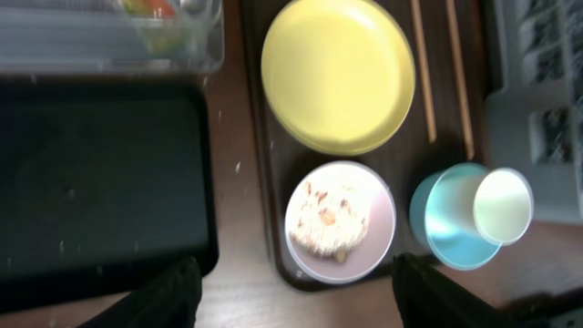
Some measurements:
[request] Which way — left or right — should the gripper slide to line up with the brown tray at pixel (410, 158)?
[reply] right
[request] If the black tray at pixel (107, 204) stays put, which way does the brown tray at pixel (410, 158) go to reach it, right or left?
[reply] left
[request] Will the fingertips stop short of the black tray at pixel (107, 204) if the gripper is pushed forward 11 cm?
[reply] yes
